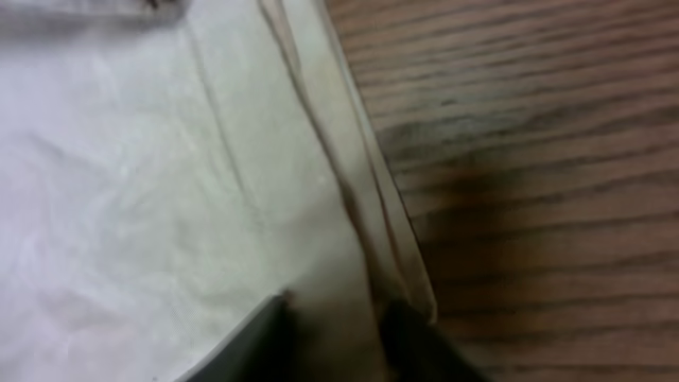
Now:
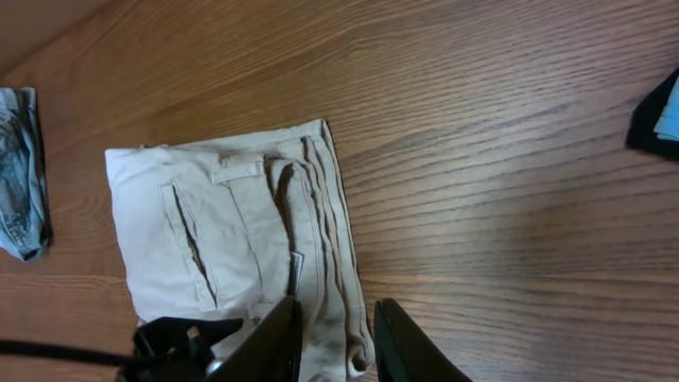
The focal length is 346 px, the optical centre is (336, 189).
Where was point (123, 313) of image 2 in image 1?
out of view
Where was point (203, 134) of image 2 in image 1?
out of view
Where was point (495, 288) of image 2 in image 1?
out of view
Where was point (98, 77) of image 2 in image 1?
out of view
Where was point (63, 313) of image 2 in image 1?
out of view
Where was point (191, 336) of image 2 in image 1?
moved
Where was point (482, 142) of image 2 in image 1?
[601, 161]
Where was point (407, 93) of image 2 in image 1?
[393, 21]
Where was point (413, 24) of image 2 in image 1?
out of view
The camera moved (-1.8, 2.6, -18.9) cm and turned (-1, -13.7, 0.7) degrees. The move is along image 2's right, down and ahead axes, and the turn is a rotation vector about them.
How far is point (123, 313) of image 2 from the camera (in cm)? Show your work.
Same point in image 1: out of view, so can't triangulate
Depth by eye ≈ 50.0 cm
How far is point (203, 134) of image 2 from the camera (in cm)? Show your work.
Same point in image 1: out of view, so can't triangulate
Depth by eye ≈ 39.9 cm
